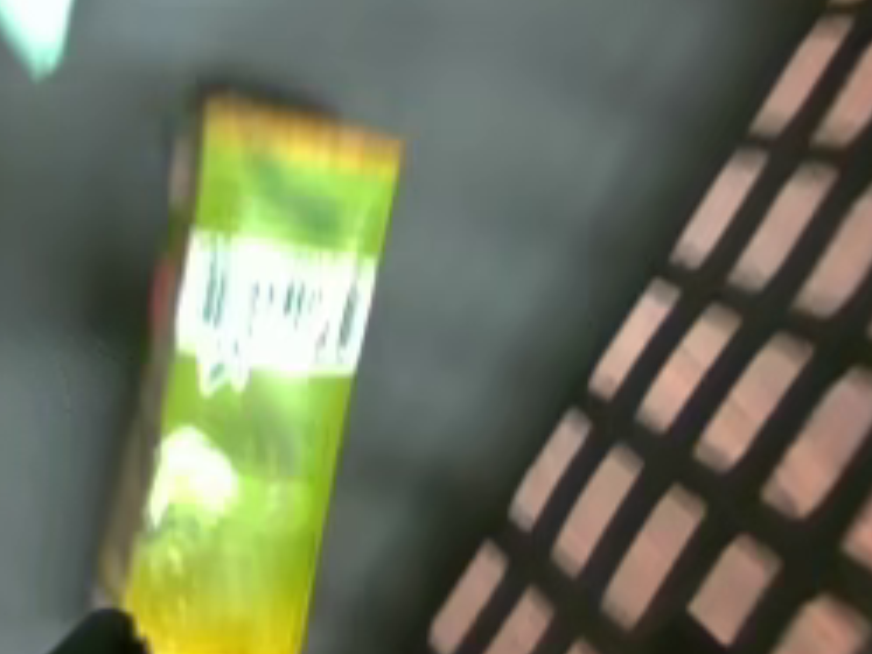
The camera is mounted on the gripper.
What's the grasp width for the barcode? Just about 2.4 centimeters.
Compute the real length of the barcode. Roughly 3.5 centimeters.
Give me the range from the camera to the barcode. I'd estimate 21.5 centimeters.
